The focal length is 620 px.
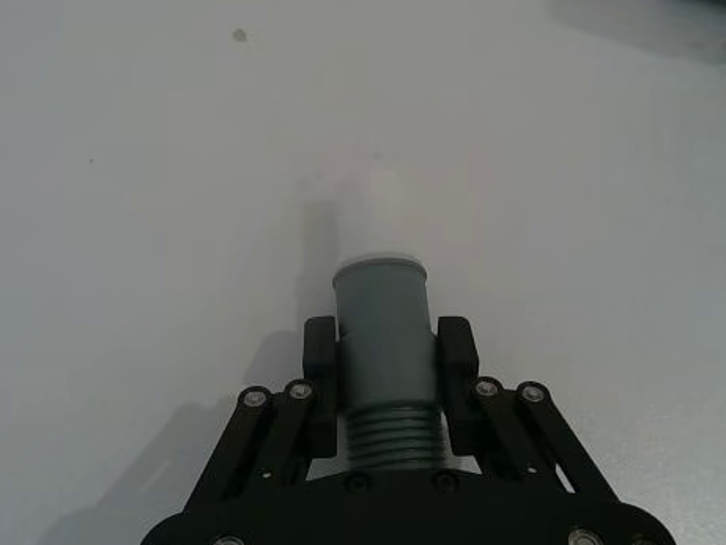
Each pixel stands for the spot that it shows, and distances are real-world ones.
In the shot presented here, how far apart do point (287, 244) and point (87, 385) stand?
0.225 ft

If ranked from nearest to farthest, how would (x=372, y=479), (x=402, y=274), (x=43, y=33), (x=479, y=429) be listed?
(x=372, y=479)
(x=479, y=429)
(x=402, y=274)
(x=43, y=33)

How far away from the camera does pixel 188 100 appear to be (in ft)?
0.689

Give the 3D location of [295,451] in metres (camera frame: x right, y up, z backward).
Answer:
(-0.015, -0.040, -0.139)

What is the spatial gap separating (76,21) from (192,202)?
3.47 inches

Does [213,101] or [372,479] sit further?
[213,101]

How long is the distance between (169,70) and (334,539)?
0.563 ft

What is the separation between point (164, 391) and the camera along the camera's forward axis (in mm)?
169

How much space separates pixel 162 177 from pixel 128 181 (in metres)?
0.011

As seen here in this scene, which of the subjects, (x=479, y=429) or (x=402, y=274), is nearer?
(x=479, y=429)

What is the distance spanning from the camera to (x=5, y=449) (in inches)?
6.24

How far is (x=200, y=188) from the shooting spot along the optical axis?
0.196 m

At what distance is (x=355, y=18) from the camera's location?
233 mm

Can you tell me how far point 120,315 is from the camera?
0.177 metres

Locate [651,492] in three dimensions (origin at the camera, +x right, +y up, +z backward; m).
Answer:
(0.078, -0.060, -0.167)

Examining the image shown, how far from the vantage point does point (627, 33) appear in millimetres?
241

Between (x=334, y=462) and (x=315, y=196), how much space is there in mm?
82

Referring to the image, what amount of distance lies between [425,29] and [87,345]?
16.3 centimetres

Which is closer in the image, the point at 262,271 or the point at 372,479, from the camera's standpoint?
the point at 372,479

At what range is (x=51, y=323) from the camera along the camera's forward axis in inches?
6.83

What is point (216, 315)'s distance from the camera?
7.05 inches

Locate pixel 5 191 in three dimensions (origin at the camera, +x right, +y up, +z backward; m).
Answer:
(-0.110, 0.025, -0.189)

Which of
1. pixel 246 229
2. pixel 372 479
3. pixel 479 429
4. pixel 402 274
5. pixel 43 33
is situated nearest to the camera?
pixel 372 479
